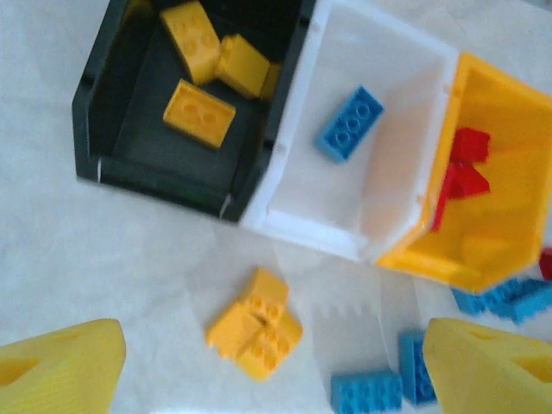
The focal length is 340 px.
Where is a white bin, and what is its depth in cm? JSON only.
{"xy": [388, 172], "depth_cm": 28.9}
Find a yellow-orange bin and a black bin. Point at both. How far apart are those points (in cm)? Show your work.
Yellow-orange bin: pixel (509, 172), depth ≈ 31.7 cm
Black bin: pixel (86, 112), depth ≈ 19.7 cm
Offset in the image plane ≈ 33.4 cm
Depth offset = 31.7 - 19.7 = 12.0 cm
Straight-line distance = sqrt(offset in the image plane^2 + depth offset^2) = sqrt(33.4^2 + 12.0^2) = 35.5 cm
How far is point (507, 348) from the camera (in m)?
0.071
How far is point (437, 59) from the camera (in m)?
0.262
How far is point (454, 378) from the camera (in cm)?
8.0
